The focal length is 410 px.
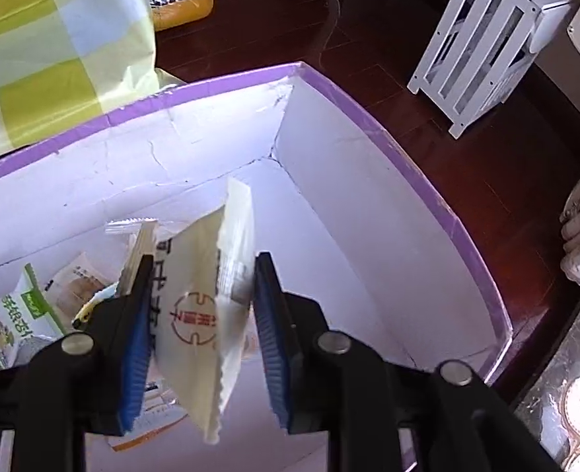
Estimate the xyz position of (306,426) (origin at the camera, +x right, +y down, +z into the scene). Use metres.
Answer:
(0.005, 0.038, 0.076)

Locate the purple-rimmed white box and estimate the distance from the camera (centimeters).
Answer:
(408, 169), 25.3 centimeters

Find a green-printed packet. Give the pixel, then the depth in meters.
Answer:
[15, 314], 0.228 meters

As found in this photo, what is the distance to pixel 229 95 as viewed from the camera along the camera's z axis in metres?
0.26

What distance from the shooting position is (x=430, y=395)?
75mm

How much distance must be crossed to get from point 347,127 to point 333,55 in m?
0.98

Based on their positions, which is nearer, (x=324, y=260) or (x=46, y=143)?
(x=46, y=143)

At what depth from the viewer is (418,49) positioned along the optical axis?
1.25 m

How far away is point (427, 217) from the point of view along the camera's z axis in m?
0.26

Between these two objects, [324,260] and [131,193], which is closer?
[131,193]

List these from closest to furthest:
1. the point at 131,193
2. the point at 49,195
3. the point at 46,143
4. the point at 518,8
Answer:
the point at 46,143 < the point at 49,195 < the point at 131,193 < the point at 518,8

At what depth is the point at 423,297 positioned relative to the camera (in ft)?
0.92

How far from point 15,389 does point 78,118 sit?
176 mm

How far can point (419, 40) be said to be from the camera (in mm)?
1280

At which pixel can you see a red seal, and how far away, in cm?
(207, 321), 8.7 cm

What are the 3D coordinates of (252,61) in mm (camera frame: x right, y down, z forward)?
(-93, -482, 1054)

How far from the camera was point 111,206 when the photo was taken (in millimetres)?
290

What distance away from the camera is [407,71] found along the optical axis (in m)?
1.18

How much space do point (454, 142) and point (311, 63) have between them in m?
0.47

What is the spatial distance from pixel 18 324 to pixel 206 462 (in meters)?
0.16
